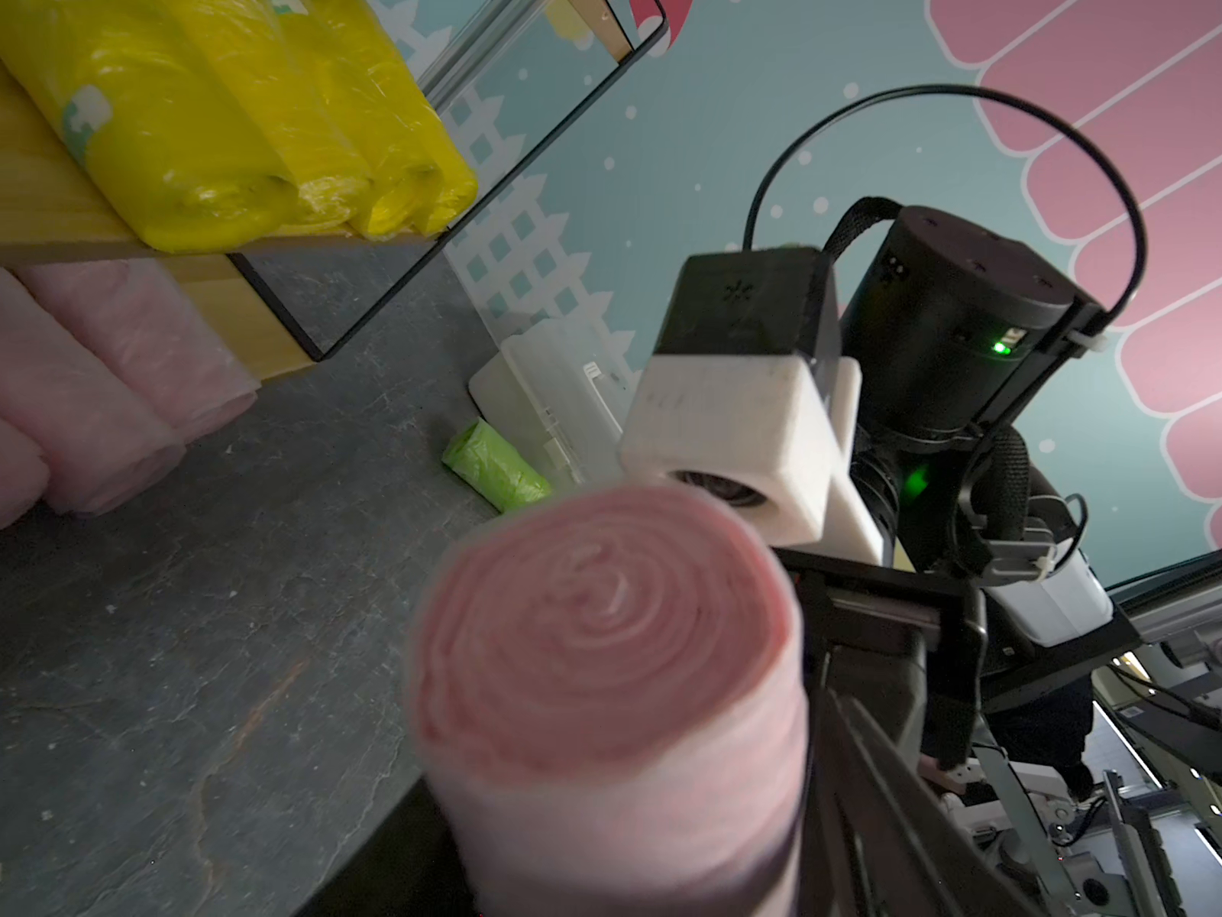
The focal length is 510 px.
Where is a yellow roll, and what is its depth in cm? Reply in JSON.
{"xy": [182, 163], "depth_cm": 16.9}
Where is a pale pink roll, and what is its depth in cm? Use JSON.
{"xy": [121, 303], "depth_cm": 27.6}
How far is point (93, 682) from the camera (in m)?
0.24
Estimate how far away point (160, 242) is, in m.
0.18
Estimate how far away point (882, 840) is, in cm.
6.1
